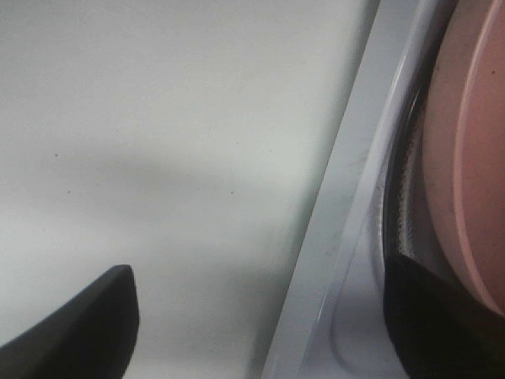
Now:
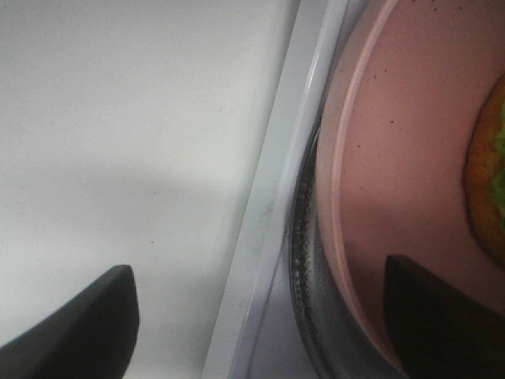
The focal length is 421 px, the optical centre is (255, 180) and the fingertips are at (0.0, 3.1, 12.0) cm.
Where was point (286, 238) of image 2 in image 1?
[379, 186]
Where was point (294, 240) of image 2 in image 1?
[389, 188]
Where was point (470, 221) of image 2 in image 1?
out of view
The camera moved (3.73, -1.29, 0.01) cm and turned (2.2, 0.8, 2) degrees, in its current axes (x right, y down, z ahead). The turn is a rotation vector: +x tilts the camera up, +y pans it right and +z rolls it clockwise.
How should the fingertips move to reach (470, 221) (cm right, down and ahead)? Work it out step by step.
Match in image 1: out of view, so can't triangulate
Estimated depth ≈ 18.5 cm
Right of the camera = (x - centre x) · depth / focal length = (470 - 255) · 18.5 / 421 = 9.4 cm
Down from the camera = (y - centre y) · depth / focal length = (221 - 180) · 18.5 / 421 = 1.8 cm
Offset = (right, down, depth) - fingertips = (9.4, 1.8, 18.5) - (0.0, 3.1, 12.0) = (9.4, -1.3, 6.5) cm
Would the fingertips close on that exact spot? no
